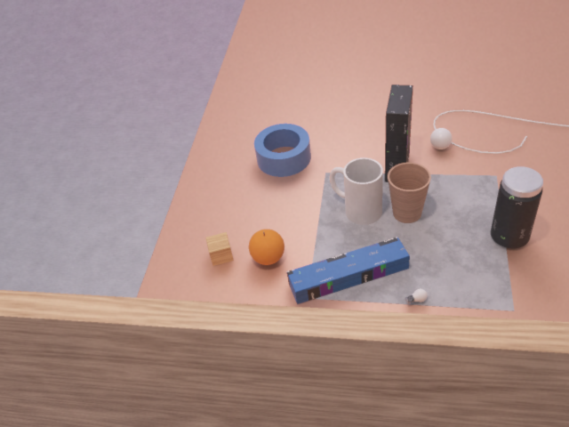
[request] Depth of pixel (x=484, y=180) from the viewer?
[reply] I'd estimate 1186 mm.
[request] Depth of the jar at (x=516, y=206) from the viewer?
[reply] I'd estimate 987 mm.
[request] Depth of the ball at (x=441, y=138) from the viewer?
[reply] I'd estimate 1230 mm.
